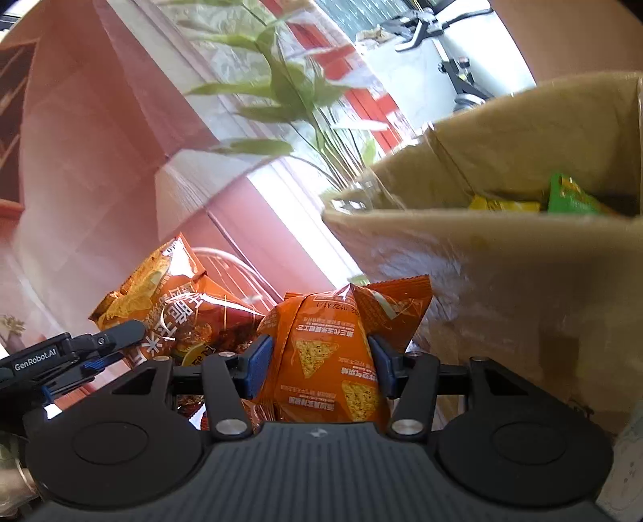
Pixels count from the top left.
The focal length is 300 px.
The real-world distance between the spot at pixel (207,369) and the spot at pixel (521,158) is approximately 33.0 centimetres.
The camera sees the spot at pixel (119,175) at a depth of 48.5 centimetres.
Comparing the spot at pixel (521,158) and the spot at pixel (80,375), the more distant object is the spot at pixel (521,158).
The depth of the spot at pixel (272,147) is 56.1 centimetres.
